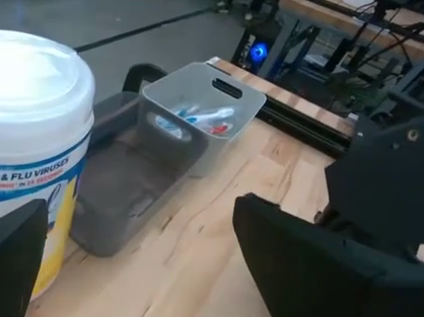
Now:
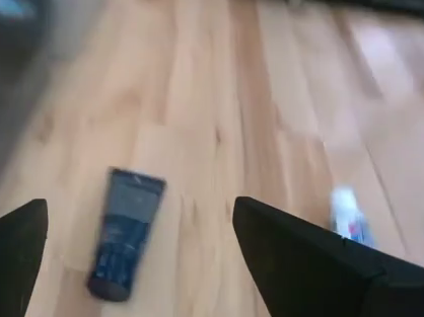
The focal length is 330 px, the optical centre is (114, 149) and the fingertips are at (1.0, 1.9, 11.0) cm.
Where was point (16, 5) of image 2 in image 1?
[180, 131]
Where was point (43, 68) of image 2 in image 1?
[183, 180]
